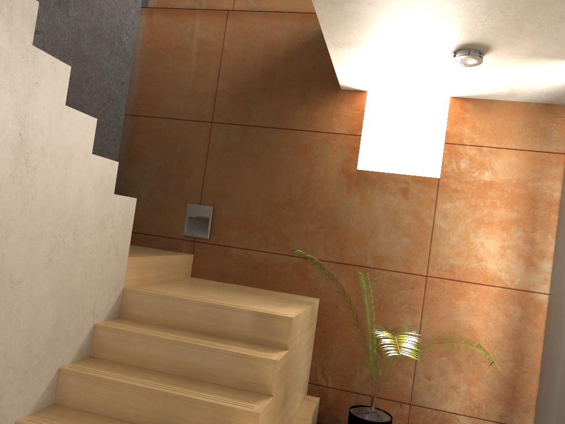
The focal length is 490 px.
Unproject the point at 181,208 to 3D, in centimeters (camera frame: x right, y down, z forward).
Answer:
(-82, -2, 397)

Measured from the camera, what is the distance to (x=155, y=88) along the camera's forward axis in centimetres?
409

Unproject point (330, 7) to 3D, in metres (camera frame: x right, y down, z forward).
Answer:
(0.24, -1.02, 2.44)

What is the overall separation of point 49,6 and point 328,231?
242 cm

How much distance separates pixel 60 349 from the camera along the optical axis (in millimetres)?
2431

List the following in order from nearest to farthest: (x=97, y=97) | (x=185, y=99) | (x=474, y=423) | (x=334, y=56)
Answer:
(x=334, y=56), (x=474, y=423), (x=97, y=97), (x=185, y=99)

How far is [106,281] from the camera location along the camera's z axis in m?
2.75

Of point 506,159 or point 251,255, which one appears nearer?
point 506,159

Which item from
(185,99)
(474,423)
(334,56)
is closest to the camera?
(334,56)

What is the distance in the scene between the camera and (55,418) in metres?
2.28

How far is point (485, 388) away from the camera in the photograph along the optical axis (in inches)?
133

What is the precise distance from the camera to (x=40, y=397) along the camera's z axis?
7.63 feet

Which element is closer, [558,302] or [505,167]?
[558,302]

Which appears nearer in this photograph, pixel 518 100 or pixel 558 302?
pixel 558 302

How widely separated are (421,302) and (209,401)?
1846 mm

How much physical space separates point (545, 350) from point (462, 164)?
1.37 m

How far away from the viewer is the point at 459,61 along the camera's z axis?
280 centimetres

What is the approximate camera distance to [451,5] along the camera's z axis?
2257 millimetres

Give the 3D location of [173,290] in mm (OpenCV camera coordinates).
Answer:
(-691, 495, 3101)

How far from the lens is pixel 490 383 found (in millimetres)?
3378

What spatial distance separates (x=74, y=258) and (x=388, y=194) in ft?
7.20

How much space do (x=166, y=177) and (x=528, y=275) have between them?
9.24 ft

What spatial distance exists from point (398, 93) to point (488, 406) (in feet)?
7.58
